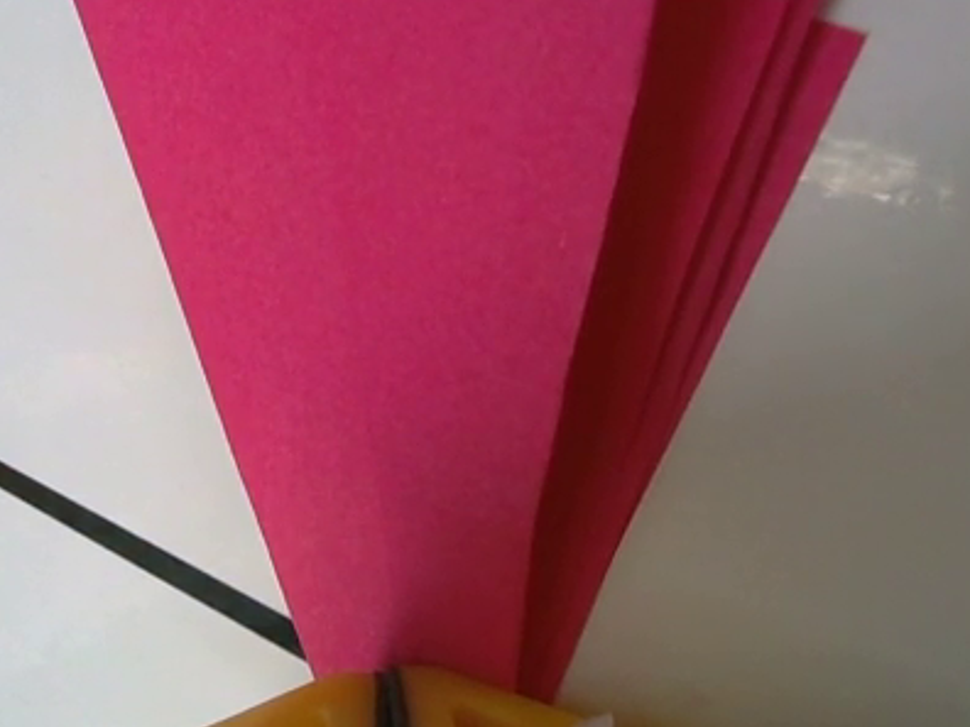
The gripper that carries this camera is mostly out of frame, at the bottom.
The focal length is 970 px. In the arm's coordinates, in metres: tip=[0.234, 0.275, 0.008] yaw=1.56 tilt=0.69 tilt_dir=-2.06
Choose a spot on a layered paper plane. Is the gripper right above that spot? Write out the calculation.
Layered paper plane: pixel (402, 209)
Where the gripper would land: (407, 714)
Offset right in the picture ≈ 0.005 m
Offset up in the picture ≈ 0.049 m
Picture right, in the arm's axes = (cos(yaw), sin(yaw)) = (cos(1.56), sin(1.56)) = (0.011, 1.000)
Picture up, in the arm's axes = (-sin(yaw), cos(yaw)) = (-1.000, 0.011)
Move = offset right · picture right + offset up · picture up = 0.005 · (0.011, 1.000) + 0.049 · (-1.000, 0.011) = (-0.049, 0.006) m
Goal = tip + move = (0.234, 0.275) + (-0.049, 0.006) = (0.185, 0.281) m
Length of the move = √((-0.049)² + 0.006²) = 0.049 m
Lined up (within 0.02 m)? 0.049 ≥ 0.02, so no
